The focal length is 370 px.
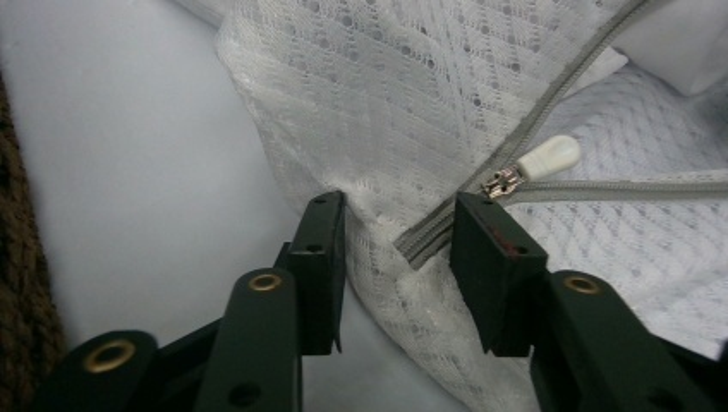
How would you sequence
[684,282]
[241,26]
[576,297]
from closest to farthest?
[576,297]
[241,26]
[684,282]

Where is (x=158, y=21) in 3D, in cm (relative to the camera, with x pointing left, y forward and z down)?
(8.5, 15.2, -7.6)

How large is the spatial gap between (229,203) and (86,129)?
2.42 inches

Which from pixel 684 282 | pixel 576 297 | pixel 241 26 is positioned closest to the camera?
pixel 576 297

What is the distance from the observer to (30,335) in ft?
0.28

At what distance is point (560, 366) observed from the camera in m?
0.06

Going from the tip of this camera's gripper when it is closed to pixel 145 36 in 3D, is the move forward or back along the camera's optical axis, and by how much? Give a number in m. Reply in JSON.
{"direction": "forward", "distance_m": 0.037}

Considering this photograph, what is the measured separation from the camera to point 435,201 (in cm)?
10.4

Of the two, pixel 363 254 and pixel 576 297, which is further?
pixel 363 254

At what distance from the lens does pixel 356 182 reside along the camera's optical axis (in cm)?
10.3

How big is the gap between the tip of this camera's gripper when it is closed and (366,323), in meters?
0.03

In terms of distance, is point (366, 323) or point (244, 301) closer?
point (244, 301)

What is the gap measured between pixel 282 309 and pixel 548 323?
4.7 centimetres

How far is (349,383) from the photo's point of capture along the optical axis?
98mm

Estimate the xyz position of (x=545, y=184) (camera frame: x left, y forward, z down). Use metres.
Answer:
(-0.055, 0.113, -0.007)

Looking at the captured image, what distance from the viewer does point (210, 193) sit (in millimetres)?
121

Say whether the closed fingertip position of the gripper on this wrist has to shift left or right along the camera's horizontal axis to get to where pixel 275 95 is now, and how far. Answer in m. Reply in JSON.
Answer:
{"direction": "left", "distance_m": 0.033}

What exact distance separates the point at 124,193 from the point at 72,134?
33 mm

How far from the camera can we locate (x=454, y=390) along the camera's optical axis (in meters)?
0.10

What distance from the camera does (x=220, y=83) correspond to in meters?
0.14

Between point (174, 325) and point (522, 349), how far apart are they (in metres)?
0.09

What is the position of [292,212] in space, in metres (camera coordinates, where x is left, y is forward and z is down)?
(0.021, 0.108, 0.002)

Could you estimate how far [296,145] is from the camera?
9.8cm

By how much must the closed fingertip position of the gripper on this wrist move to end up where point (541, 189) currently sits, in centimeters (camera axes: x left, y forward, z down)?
(-4.4, 0.1, -0.7)

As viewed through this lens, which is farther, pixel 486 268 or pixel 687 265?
pixel 687 265

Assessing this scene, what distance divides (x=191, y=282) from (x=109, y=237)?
0.102ft
